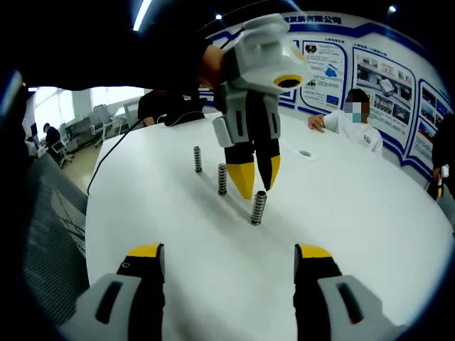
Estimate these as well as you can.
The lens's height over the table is 7 inches.
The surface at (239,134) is 5 inches above the table.
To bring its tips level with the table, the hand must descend 2 inches.
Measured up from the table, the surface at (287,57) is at 8 inches.
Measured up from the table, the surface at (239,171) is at 4 inches.
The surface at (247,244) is 0 inches above the table.
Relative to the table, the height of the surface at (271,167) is 3 inches.
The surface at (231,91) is 7 inches above the table.
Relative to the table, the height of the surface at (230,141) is 5 inches.
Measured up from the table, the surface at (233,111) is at 6 inches.
